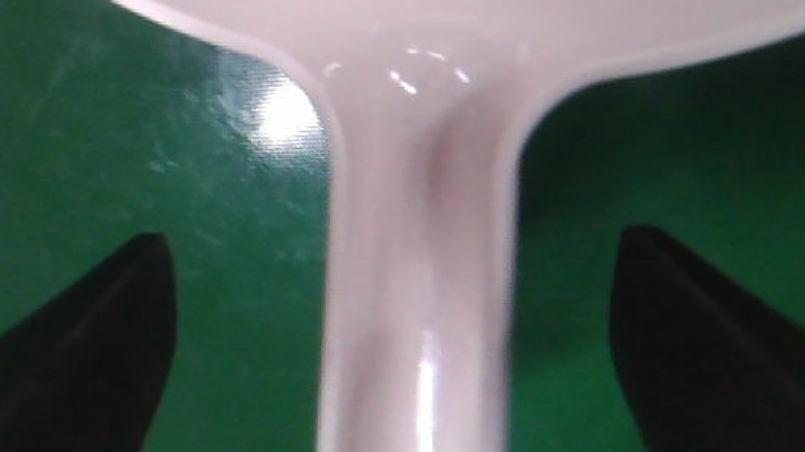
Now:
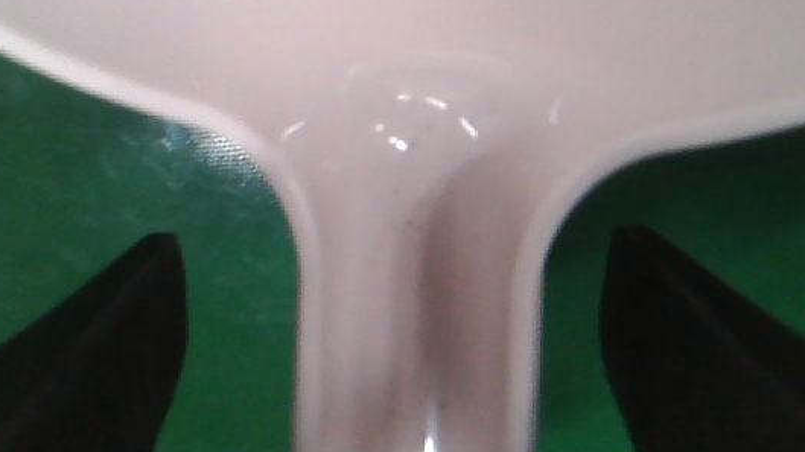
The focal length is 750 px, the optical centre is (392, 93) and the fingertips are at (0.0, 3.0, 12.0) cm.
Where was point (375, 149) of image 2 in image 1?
[390, 89]
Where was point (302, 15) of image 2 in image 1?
out of view
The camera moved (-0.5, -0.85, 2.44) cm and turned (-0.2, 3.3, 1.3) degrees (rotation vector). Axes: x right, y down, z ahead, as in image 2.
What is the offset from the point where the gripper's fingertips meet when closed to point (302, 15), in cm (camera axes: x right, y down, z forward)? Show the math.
Match in image 1: out of view, so can't triangulate
Depth by eye ≈ 12.3 cm
Right of the camera = (x - centre x) × depth / focal length = (302 - 392) × 12.3 / 750 = -1.5 cm
Down from the camera = (y - centre y) × depth / focal length = (15 - 93) × 12.3 / 750 = -1.3 cm
From the fingertips = (right, down, depth) - fingertips = (-1.5, -1.3, 12.3) - (0.0, 3.0, 12.0) = (-1.5, -4.3, 0.3) cm
Between the fingers? no
